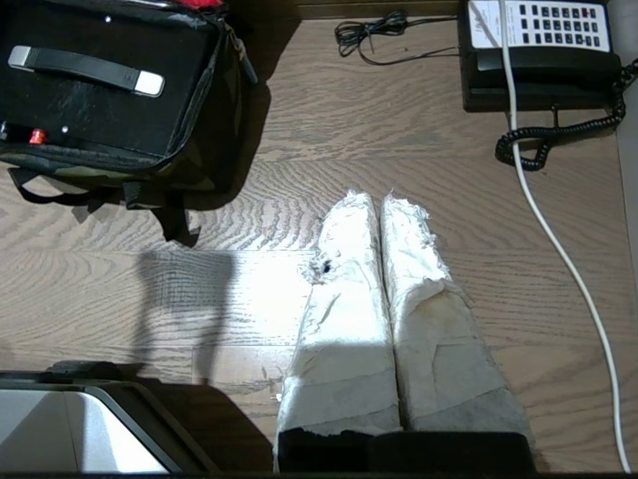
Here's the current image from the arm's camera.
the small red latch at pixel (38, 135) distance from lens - 0.57 m
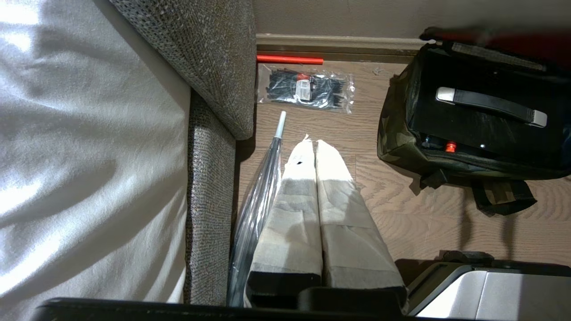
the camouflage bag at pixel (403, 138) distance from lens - 0.54 m
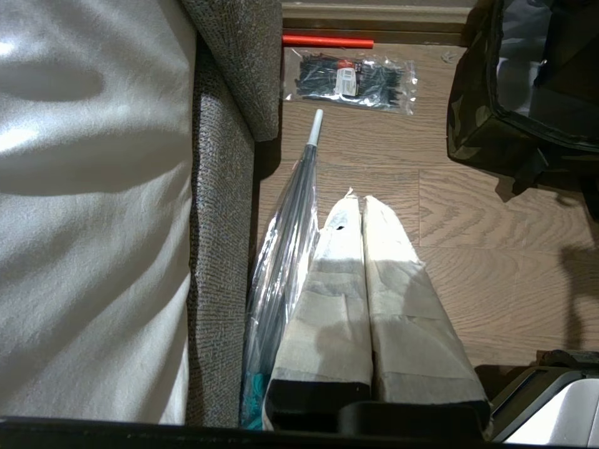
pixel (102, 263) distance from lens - 0.21 m
